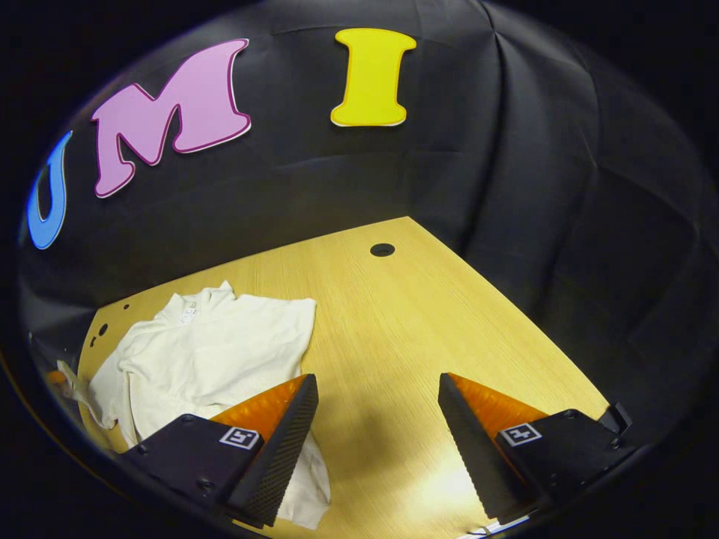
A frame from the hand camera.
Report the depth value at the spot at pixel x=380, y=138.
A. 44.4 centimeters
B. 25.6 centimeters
A.
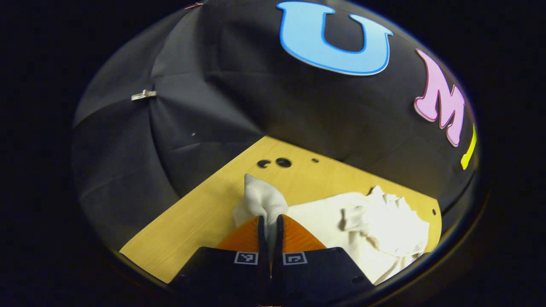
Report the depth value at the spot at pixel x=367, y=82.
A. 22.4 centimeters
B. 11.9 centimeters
A.
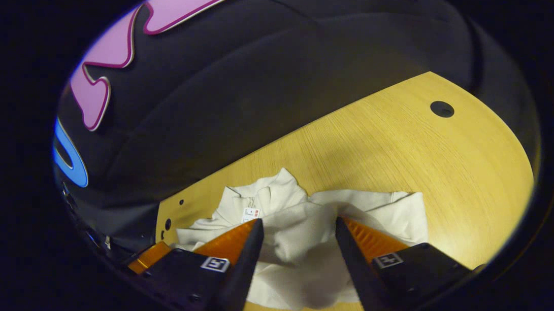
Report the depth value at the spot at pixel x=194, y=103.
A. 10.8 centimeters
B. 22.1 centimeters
B.
